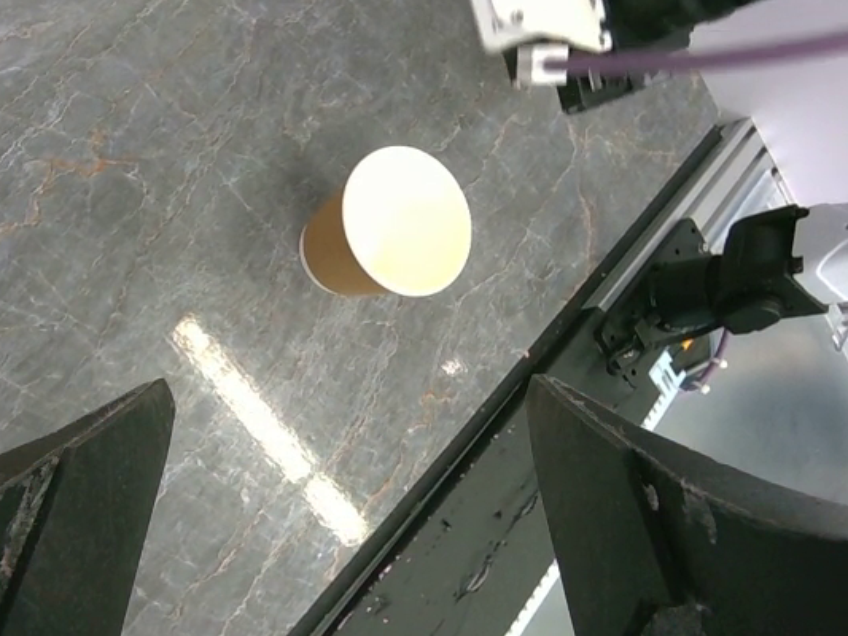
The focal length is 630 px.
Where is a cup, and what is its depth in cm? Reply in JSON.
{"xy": [393, 232], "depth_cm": 35.5}
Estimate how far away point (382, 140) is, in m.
0.472
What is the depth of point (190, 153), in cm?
39.6
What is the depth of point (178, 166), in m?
0.392
